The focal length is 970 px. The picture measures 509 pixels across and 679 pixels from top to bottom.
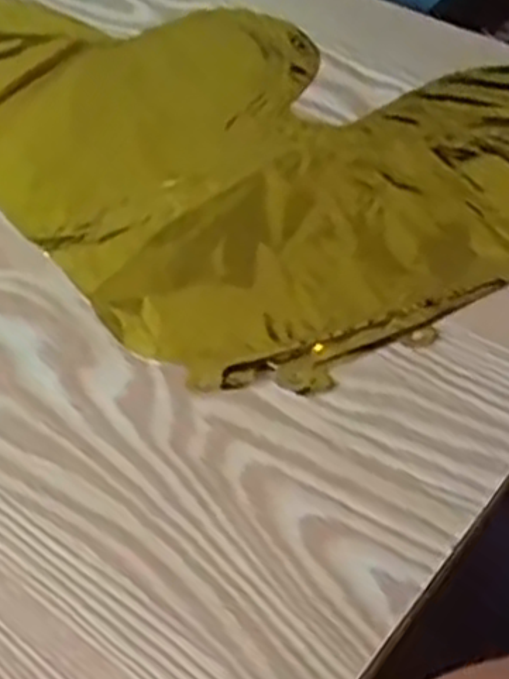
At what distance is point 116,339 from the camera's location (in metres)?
0.426

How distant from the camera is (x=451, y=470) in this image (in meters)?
0.380

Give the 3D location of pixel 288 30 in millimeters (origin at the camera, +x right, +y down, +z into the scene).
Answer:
(20, -181, 571)

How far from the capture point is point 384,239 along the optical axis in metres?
0.454

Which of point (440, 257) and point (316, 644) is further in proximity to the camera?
point (440, 257)

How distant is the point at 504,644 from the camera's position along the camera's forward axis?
608mm

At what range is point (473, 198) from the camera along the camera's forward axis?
476 millimetres

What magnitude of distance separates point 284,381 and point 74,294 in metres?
0.107

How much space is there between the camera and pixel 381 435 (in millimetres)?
392

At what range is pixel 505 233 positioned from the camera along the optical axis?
46.3cm

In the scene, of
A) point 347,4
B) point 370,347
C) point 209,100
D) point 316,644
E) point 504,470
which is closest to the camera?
point 316,644

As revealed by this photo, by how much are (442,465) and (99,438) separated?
0.138 meters

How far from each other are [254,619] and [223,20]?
0.374m

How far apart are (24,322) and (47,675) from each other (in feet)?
0.540

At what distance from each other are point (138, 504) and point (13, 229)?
17.3cm

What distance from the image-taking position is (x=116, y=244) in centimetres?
45.6

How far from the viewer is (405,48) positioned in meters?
0.559

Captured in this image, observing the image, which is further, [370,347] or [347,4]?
[347,4]

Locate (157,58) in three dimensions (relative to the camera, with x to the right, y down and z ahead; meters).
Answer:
(-0.056, -0.162, 0.559)

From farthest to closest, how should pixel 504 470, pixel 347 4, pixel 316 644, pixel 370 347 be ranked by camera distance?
pixel 347 4, pixel 370 347, pixel 504 470, pixel 316 644

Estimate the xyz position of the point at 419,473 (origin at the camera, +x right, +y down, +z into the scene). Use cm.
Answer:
(6.4, 5.2, 38.0)

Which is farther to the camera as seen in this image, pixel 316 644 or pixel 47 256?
pixel 47 256

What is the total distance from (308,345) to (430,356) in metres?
0.052
